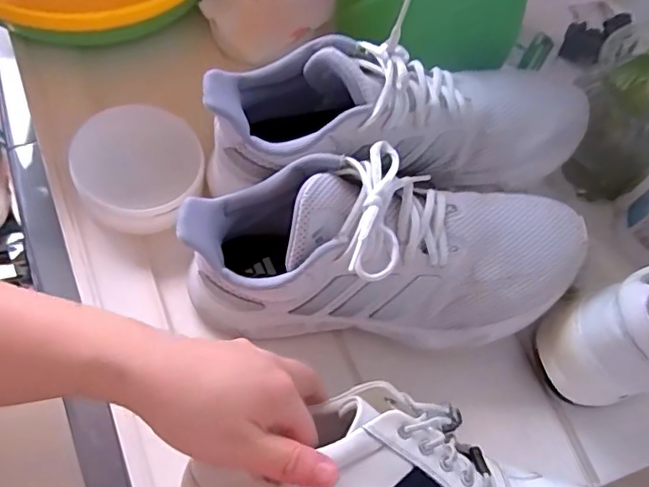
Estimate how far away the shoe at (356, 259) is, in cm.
37.6
